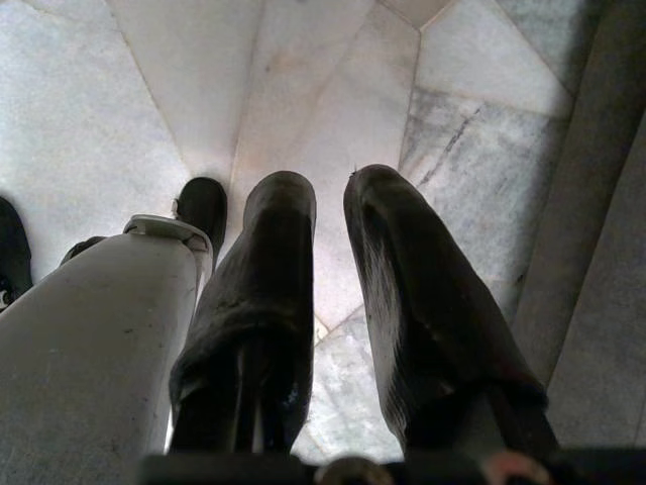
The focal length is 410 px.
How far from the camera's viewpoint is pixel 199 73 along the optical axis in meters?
0.605

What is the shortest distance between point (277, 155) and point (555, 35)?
50.0 centimetres

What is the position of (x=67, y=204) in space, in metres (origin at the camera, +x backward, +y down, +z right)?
(-0.607, -0.047, -0.381)

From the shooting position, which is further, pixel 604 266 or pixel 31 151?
pixel 31 151

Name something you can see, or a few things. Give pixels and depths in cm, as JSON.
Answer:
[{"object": "floor", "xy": [151, 110], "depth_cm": 60.4}]

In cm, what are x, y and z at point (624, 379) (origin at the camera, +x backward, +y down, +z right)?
(-45.6, 15.9, 33.6)

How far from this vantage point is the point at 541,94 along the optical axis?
0.680m

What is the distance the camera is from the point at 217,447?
70mm

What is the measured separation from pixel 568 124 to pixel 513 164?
0.362ft

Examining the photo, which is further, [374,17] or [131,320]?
[374,17]

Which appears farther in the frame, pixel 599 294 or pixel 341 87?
pixel 341 87

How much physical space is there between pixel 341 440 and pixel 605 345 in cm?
46.1

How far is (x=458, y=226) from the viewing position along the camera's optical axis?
69.2cm

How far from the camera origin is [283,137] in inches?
24.85

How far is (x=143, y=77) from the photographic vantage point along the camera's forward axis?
1.961 feet

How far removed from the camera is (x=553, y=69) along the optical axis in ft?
2.221

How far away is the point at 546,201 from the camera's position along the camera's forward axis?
26.88 inches

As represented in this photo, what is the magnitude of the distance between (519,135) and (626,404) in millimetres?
425
